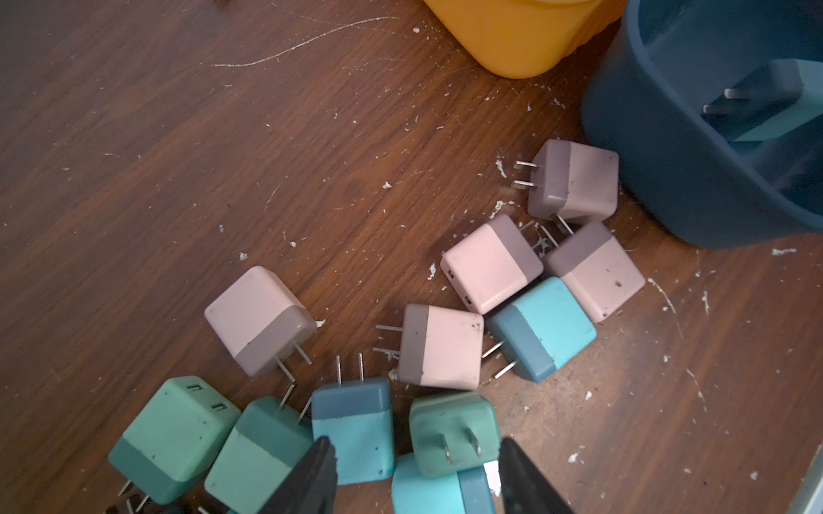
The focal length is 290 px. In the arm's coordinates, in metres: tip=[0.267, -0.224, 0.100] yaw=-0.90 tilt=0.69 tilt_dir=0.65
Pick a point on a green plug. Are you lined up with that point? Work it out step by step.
Green plug: pixel (452, 420)
Going straight down, the gripper lands at: (410, 414)
Gap right in the picture ≈ 0.019 m
Gap up in the picture ≈ -0.001 m
Picture right, in the arm's axes = (cos(yaw), sin(yaw)) = (cos(-0.90), sin(-0.90)) = (0.622, -0.783)
Picture up, in the arm's axes = (-sin(yaw), cos(yaw)) = (0.783, 0.622)
Move = gap right × picture right + gap up × picture up = 0.019 × (0.622, -0.783) + (-0.001) × (0.783, 0.622) = (0.011, -0.015) m
Target = tip + move = (0.267, -0.224) + (0.011, -0.015) = (0.278, -0.239) m
Length of the move = √(0.011² + (-0.015)²) = 0.019 m
Lined up (within 0.02 m)? 0.019 < 0.02, so yes
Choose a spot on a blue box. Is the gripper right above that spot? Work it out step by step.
Blue box: pixel (349, 405)
Going straight down, the gripper lands at: (410, 414)
Gap right in the picture ≈ -0.032 m
Gap up in the picture ≈ 0.002 m
Picture right, in the arm's axes = (cos(yaw), sin(yaw)) = (cos(-0.90), sin(-0.90)) = (0.622, -0.783)
Picture up, in the arm's axes = (-sin(yaw), cos(yaw)) = (0.783, 0.622)
Move = gap right × picture right + gap up × picture up = -0.032 × (0.622, -0.783) + 0.002 × (0.783, 0.622) = (-0.018, 0.026) m
Target = tip + move = (0.267, -0.224) + (-0.018, 0.026) = (0.249, -0.198) m
Length of the move = √((-0.018)² + 0.026²) = 0.032 m
Lined up (within 0.02 m)? 0.032 ≥ 0.02, so no
